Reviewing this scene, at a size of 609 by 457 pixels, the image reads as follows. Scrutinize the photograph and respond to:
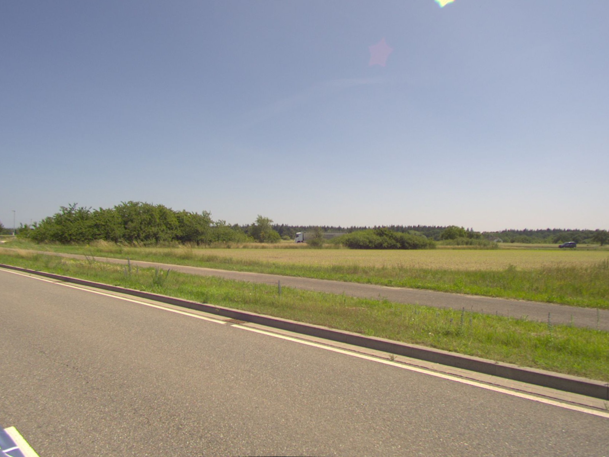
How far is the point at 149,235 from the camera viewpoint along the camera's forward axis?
66.6 metres

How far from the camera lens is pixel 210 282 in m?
10.9

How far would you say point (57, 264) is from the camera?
1684 cm

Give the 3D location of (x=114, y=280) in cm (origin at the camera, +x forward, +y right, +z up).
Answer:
(1225, -631, -170)

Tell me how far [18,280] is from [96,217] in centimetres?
6068

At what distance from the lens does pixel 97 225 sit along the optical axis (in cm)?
6713

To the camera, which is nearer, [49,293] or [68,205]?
[49,293]

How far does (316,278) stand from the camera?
14.2 m

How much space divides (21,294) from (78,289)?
59.0 inches

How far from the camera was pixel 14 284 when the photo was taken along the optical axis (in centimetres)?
1129

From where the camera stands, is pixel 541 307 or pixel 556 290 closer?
pixel 541 307

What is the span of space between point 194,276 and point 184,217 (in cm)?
6302

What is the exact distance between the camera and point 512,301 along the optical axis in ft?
31.3

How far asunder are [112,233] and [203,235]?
16.2 metres

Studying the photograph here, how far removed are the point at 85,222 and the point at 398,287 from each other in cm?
6706

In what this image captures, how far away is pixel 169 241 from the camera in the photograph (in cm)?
6828

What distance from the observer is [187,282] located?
460 inches

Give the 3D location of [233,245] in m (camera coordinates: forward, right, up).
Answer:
(71.71, -13.61, -3.19)

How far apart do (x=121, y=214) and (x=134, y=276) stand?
65091 mm

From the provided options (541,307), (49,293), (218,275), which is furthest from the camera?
(218,275)

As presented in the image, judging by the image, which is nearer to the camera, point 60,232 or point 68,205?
point 60,232

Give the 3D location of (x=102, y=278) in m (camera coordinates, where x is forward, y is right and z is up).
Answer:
(12.67, -6.98, -1.69)

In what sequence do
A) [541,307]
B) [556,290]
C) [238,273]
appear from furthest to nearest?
[238,273]
[556,290]
[541,307]
